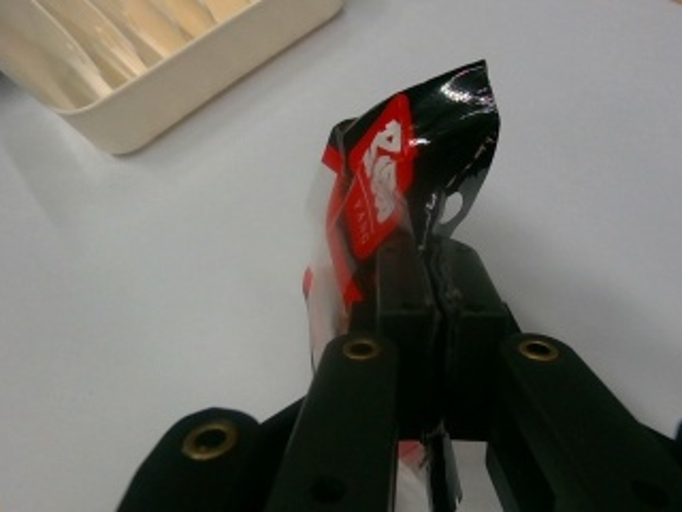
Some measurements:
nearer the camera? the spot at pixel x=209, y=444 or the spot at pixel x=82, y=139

the spot at pixel x=209, y=444

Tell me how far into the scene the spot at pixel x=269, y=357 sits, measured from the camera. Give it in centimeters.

about 24.0 centimetres

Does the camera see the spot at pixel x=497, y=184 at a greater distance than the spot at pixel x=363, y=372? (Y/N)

Y

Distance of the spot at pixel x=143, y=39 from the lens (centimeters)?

about 37.8 centimetres

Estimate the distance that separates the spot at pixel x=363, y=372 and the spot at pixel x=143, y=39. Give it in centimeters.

about 39.6 centimetres

